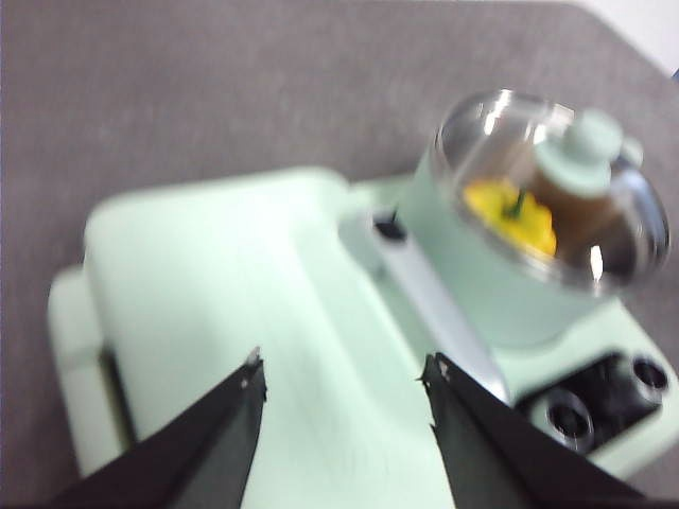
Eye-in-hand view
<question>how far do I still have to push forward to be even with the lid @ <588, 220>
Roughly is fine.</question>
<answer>About 21 centimetres</answer>
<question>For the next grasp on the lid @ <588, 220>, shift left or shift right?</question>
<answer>Right</answer>
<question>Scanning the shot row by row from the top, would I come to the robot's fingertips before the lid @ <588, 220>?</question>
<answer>No</answer>
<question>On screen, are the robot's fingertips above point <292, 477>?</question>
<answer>Yes</answer>
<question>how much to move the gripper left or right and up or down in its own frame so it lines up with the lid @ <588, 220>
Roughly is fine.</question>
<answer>16 centimetres to the right, 2 centimetres down</answer>
